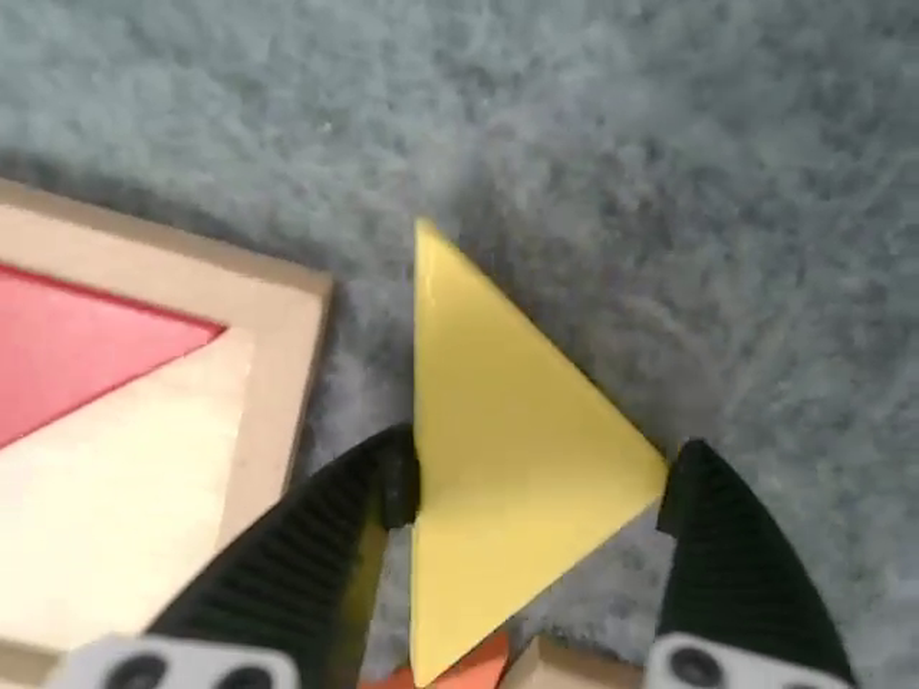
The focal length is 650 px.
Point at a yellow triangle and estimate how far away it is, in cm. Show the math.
Pixel: (534, 467)
Edges: (417, 453), (661, 456)
Size in pixels = sqrt((661 - 417)^2 + (456 - 453)^2) = 244 px
True size ≈ 4.2 cm
Depth = focal length * true size / size in pixels = 650 * 4.2 / 244 = 11.2 cm
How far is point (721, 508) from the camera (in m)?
0.10
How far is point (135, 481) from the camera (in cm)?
12.4
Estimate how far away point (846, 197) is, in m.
0.10
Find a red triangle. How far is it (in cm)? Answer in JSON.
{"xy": [75, 343], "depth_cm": 10.2}
